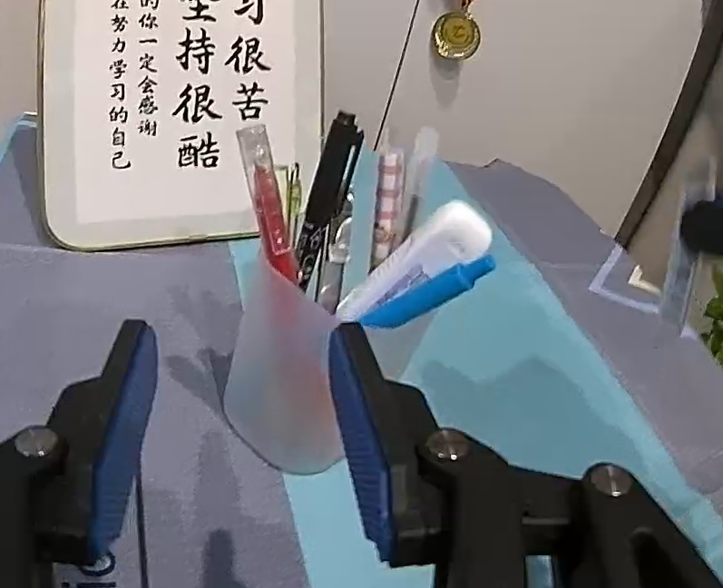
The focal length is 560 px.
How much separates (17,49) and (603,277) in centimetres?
69.3

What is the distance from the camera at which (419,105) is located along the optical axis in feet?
2.373

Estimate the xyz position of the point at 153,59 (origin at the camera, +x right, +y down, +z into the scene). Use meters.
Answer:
(-0.122, -0.139, 0.294)

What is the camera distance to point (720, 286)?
2.181ft

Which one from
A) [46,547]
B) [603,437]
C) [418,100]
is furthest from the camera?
[418,100]

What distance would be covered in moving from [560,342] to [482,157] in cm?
48.6

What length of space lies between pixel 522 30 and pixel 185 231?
0.582 meters

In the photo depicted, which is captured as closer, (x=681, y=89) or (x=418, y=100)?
(x=418, y=100)

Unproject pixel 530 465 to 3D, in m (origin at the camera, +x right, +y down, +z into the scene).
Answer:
(0.094, 0.095, 0.287)

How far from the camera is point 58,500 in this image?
0.066m

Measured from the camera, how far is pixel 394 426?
0.090 metres

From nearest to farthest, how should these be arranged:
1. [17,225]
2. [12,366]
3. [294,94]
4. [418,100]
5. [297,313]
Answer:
[297,313] → [12,366] → [17,225] → [294,94] → [418,100]

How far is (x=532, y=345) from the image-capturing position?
1.227ft

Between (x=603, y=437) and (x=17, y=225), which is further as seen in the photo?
(x=603, y=437)

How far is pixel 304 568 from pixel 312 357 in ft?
0.294

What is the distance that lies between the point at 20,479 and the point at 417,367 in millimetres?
268

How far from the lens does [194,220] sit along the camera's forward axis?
338mm

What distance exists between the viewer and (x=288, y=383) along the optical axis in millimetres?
211

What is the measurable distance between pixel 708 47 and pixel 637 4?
0.711 ft

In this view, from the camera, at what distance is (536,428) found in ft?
1.019

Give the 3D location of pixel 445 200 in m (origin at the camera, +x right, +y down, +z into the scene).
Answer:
(0.079, -0.084, 0.508)

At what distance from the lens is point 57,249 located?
0.294 m

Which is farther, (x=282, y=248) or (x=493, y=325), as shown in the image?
(x=493, y=325)
